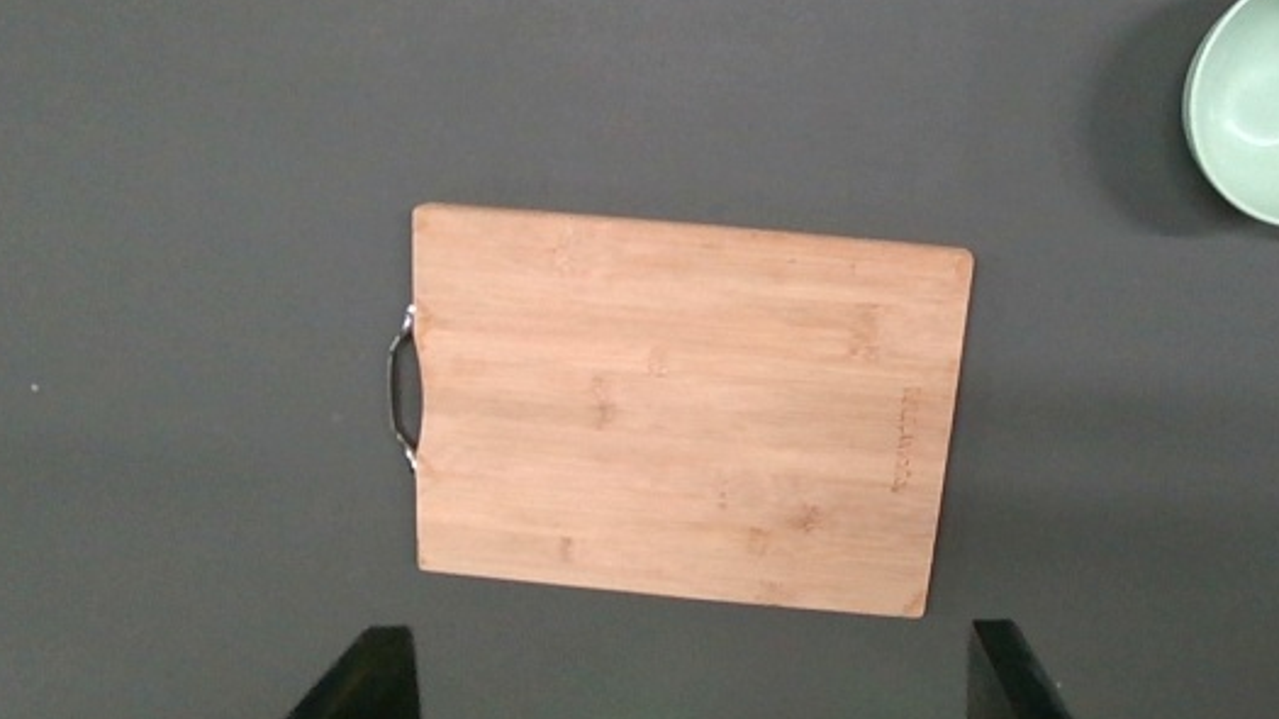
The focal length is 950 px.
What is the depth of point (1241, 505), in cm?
59.0
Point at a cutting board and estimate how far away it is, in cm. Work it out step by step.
Position in the image: (676, 408)
Edge pixels: (423, 387), (949, 434)
Size in the image = √((949 − 423)² + (434 − 387)²) = 528 px
Actual size ≈ 32.4 cm
Depth = focal length × actual size / size in the image = 950 × 32.4 / 528 = 58.3 cm
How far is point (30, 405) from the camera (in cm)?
60.9
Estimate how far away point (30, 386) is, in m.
0.606
